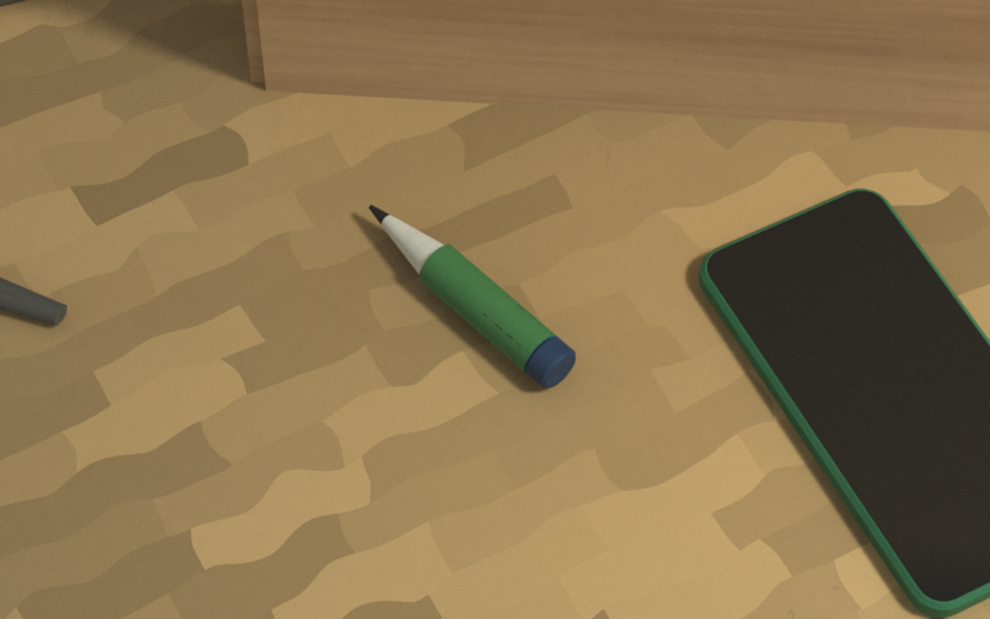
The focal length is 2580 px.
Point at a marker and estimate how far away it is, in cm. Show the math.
Position in the image: (483, 303)
Edges: (452, 308), (483, 273)
Size in pixels = √((483 - 452)² + (308 - 273)²) = 47 px
Real size ≈ 1.4 cm
Distance from the camera = focal length · real size / size in pixels = 2580 · 1.4 / 47 = 76.9 cm
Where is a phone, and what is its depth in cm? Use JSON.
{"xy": [873, 382], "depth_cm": 79.3}
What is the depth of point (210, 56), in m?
0.870
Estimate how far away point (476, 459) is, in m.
0.787
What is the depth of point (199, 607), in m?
0.759
